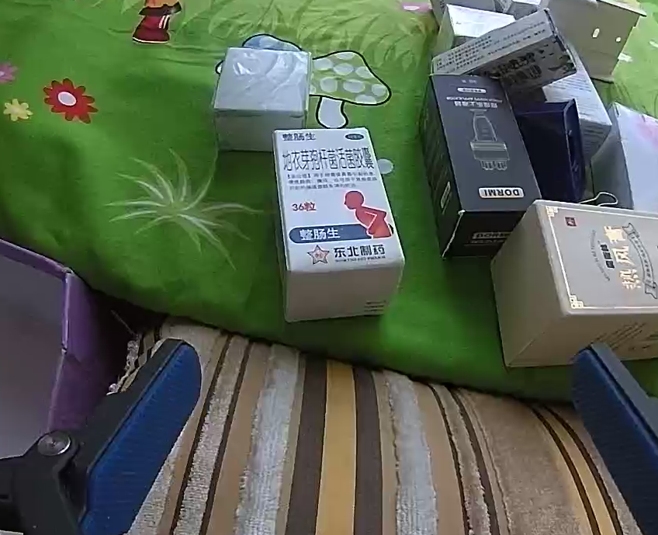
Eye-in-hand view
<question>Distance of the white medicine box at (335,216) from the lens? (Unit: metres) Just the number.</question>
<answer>0.166</answer>
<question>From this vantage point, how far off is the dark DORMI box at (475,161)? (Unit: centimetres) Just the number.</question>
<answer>19.2</answer>
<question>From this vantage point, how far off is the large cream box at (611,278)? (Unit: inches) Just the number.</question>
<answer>6.0</answer>
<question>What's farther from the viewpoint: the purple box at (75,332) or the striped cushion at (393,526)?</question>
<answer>purple box</answer>
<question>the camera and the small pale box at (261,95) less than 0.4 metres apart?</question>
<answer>Yep.</answer>
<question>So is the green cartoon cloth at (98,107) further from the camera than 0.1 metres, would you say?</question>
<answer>Yep.</answer>
